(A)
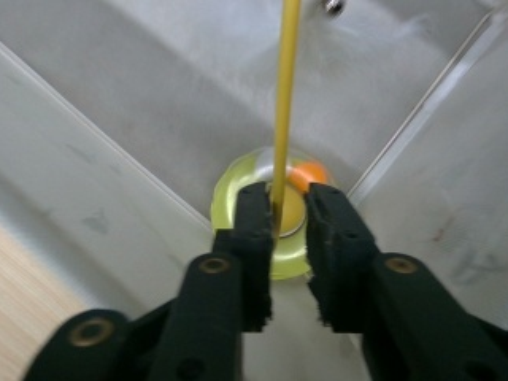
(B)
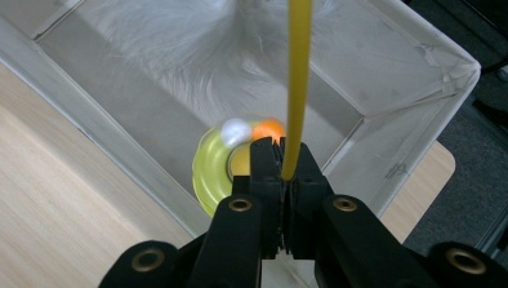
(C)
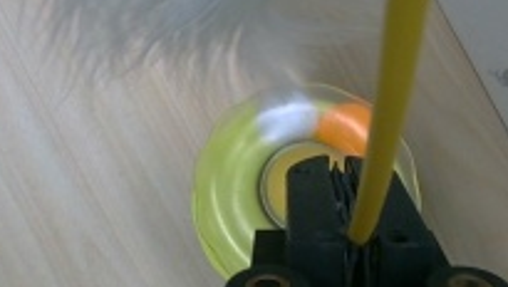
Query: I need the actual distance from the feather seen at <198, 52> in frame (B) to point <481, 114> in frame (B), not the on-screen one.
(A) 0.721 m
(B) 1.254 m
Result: B
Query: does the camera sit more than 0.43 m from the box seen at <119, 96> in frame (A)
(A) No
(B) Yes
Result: A
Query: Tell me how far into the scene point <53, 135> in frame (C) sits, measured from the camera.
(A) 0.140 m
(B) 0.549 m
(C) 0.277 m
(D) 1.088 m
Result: C
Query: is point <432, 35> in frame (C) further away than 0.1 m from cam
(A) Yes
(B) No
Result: A
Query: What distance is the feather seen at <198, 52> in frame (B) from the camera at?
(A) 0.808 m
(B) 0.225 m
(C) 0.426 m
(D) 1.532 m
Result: C
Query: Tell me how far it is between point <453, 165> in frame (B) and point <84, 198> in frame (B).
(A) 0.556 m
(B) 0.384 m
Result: A
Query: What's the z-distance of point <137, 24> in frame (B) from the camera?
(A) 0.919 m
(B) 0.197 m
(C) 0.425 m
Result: C
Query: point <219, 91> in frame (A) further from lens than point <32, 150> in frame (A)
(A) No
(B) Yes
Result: B
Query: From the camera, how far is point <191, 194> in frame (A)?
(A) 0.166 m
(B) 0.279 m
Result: B
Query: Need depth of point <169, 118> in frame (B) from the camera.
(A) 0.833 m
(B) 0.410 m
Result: B
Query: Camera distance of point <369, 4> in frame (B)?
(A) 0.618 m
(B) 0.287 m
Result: B
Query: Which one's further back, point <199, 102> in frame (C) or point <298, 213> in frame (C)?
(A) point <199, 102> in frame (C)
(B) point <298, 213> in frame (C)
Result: A
